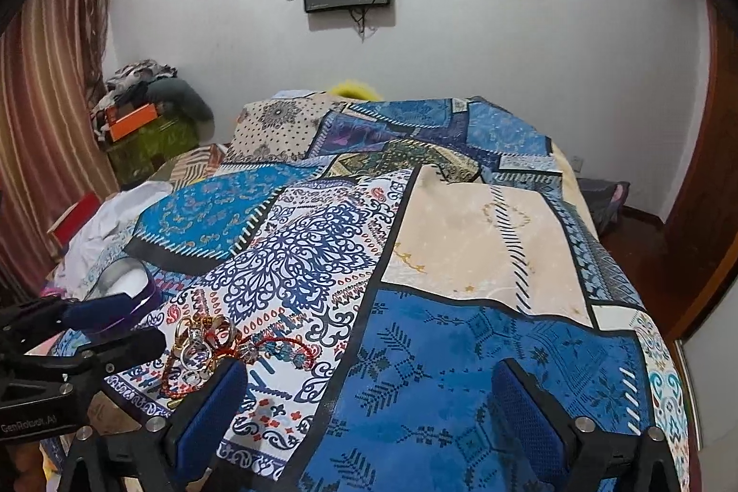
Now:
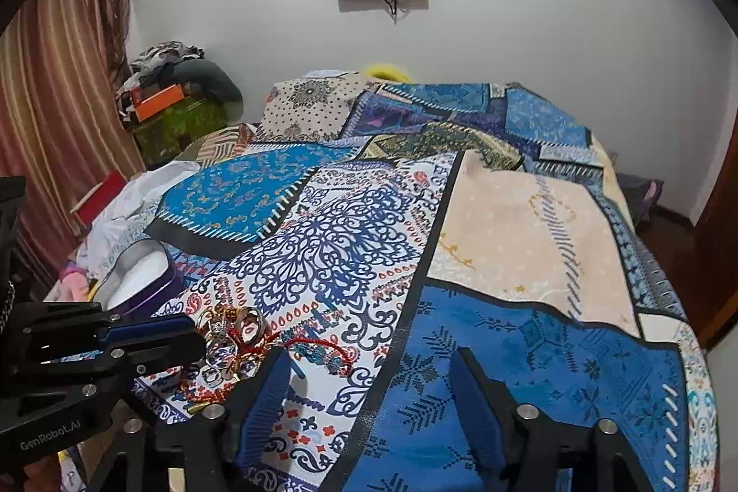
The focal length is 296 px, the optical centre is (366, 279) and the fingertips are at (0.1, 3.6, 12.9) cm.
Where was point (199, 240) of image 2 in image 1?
[176, 257]
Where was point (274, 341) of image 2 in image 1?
[246, 343]
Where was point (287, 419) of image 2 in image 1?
[260, 407]
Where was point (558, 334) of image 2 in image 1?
[506, 326]
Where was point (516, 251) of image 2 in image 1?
[467, 255]
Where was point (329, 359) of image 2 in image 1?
[295, 355]
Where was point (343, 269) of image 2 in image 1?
[306, 278]
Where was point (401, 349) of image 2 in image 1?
[357, 344]
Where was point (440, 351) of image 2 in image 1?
[392, 344]
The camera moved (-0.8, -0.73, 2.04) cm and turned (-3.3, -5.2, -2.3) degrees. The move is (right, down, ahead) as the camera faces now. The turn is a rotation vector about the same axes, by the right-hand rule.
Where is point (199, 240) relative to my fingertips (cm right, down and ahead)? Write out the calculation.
In image 1: (176, 257)
Lens distortion: too large to triangulate
Estimated depth ≈ 28.8 cm
Right of the camera ≈ -18.4 cm
Down from the camera ≈ -4.4 cm
From the fingertips = (right, down, depth) − fingertips = (-18.4, -4.4, 28.8) − (0.1, 3.6, 12.9) = (-18.5, -8.0, 15.9) cm
Between the fingers? no
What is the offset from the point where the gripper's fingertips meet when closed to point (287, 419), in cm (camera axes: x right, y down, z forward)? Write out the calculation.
In image 1: (260, 407)
Lens distortion: large, but it mostly cancels out here
Corrected for the turn = (260, 407) rotated by (3.3, 5.2, 2.3) degrees = (287, 380)
Parallax in y = 380 − 419 = -39 px
Pixels from centre = 380 − 279 = 101 px
Depth = (focal length × move down − pixels from centre × move ahead) ÷ parallax = (296 × (-0.73) − 101 × 2.04) ÷ (-39) = (-216.08 − 206.04) ÷ (-39) = -422.12 ÷ (-39) = 10.8 cm
Right of the camera ≈ -3.2 cm
Down from the camera ≈ 5.7 cm
From the fingertips = (right, down, depth) − fingertips = (-3.2, 5.7, 10.8) − (0.1, 3.6, 12.9) = (-3.3, 2.1, -2.1) cm
Between the fingers? maybe
